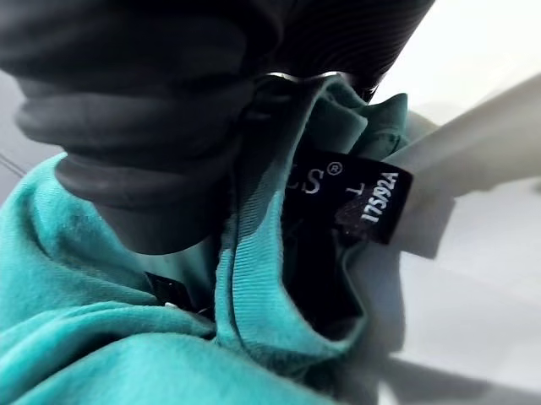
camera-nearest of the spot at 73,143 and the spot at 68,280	The spot at 73,143
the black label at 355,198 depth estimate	7.0 centimetres
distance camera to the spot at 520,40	10.8 centimetres
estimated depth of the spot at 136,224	6.1 centimetres
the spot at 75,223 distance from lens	7.4 centimetres
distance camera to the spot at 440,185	7.2 centimetres
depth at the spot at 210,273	7.4 centimetres
